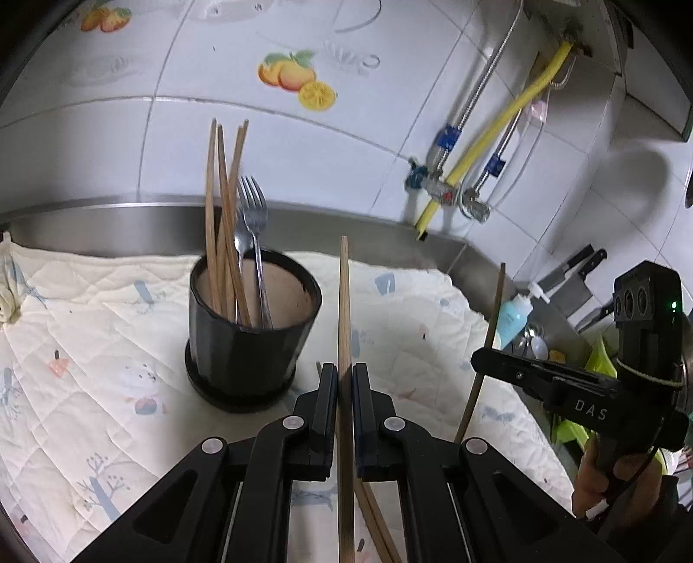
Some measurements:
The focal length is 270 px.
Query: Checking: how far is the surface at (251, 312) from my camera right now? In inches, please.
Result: 8.9 inches
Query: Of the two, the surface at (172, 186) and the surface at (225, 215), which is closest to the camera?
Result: The surface at (225, 215)
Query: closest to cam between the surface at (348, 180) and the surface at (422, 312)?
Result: The surface at (348, 180)
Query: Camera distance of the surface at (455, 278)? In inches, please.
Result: 24.3 inches
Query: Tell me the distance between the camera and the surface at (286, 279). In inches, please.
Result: 9.3 inches
